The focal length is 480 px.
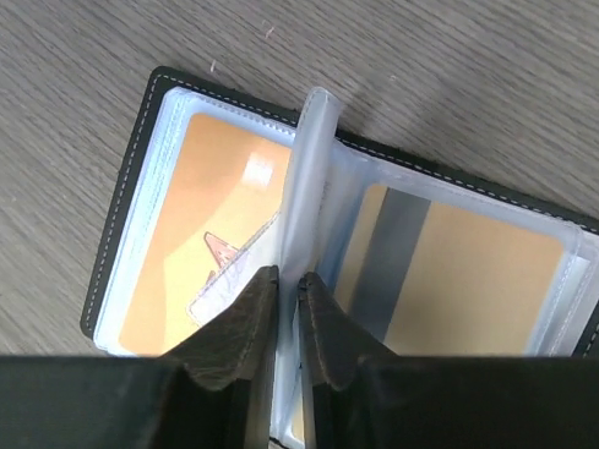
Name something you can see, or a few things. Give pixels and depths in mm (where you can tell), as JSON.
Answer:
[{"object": "clear leaf", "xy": [312, 157]}, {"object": "holder", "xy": [131, 182], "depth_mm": 168}]

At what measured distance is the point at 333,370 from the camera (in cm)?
7.5

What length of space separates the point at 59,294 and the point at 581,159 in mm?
186

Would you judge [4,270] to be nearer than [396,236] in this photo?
No

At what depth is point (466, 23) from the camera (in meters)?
0.135

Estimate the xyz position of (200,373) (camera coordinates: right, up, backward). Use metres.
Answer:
(-0.015, -0.023, -0.072)

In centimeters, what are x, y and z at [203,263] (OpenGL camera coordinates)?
(-3.1, -1.3, -15.7)

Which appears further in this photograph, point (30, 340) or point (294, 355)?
point (30, 340)

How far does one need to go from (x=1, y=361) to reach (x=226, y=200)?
12.0 cm

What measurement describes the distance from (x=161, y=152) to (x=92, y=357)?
13.2 centimetres

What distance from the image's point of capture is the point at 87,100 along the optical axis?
0.582 feet

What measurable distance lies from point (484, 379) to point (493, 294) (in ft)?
0.343

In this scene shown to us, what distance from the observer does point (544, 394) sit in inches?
1.32

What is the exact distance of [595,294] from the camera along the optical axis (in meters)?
0.123

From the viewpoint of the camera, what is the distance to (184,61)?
0.537 ft

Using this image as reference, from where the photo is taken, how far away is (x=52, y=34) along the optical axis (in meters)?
0.181

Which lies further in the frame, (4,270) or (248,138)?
(4,270)

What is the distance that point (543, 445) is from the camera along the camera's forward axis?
0.031 m
